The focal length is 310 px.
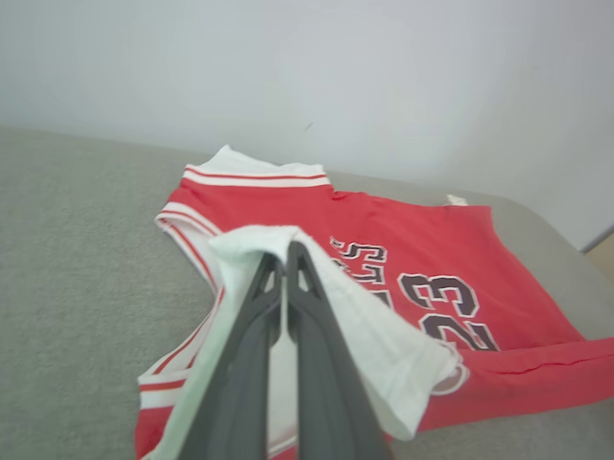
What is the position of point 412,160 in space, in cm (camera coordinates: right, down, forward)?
(21.5, -14.3, 66.7)

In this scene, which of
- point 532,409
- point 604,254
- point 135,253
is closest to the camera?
point 135,253

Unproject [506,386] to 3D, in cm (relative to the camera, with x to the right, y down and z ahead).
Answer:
(14.0, 11.1, 22.1)

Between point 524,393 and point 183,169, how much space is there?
0.363 meters

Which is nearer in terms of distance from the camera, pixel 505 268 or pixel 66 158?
pixel 66 158

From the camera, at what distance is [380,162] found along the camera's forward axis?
2.119 ft

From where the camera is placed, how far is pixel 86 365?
0.516 ft

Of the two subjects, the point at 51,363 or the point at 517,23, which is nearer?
the point at 51,363

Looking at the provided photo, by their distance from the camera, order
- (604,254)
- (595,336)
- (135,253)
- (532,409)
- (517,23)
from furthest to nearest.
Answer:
1. (604,254)
2. (517,23)
3. (595,336)
4. (532,409)
5. (135,253)

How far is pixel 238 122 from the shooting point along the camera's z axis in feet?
1.644

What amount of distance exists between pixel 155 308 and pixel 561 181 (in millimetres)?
1043

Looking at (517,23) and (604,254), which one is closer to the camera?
(517,23)

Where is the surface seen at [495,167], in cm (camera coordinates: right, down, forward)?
(43.3, -14.4, 75.4)

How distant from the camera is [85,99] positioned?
40.8 cm

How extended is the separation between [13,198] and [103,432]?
0.196m

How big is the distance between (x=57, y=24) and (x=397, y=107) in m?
0.516

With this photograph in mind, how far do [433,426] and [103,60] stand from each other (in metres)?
0.537

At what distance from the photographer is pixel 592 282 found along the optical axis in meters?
0.508

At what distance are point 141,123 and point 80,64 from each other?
0.334 ft

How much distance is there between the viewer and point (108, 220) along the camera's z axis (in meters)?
0.234

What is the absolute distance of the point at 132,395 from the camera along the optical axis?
15.7 cm

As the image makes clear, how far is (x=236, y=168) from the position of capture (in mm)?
343

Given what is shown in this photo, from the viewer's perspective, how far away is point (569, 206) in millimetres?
964
